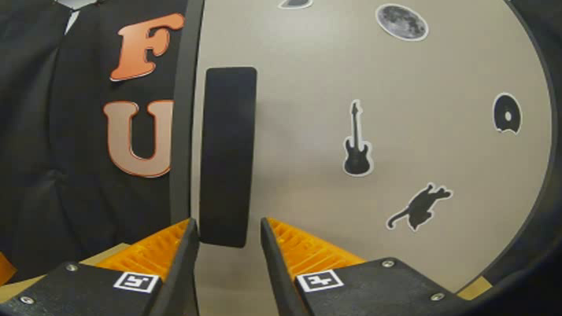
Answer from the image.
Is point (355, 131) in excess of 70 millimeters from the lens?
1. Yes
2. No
1.
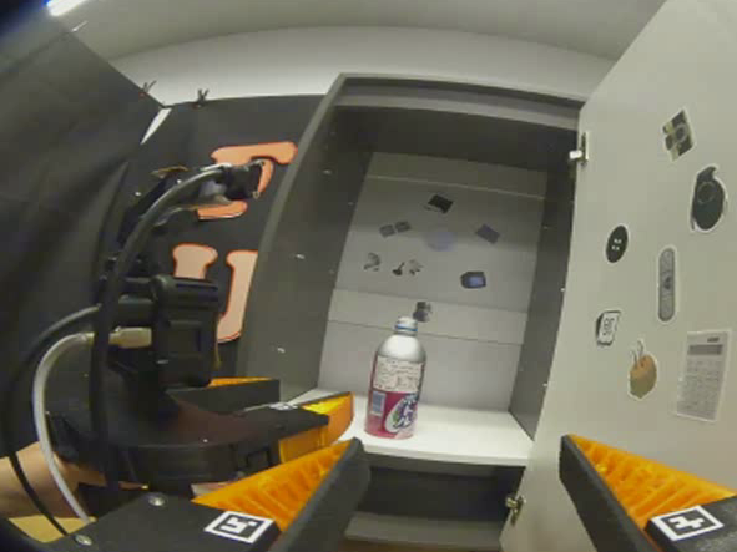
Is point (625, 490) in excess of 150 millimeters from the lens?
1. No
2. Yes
1.
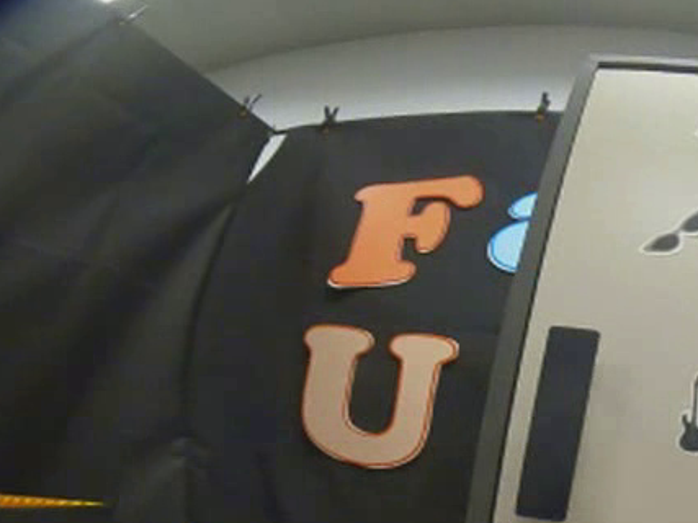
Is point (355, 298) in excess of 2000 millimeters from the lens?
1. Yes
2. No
2.
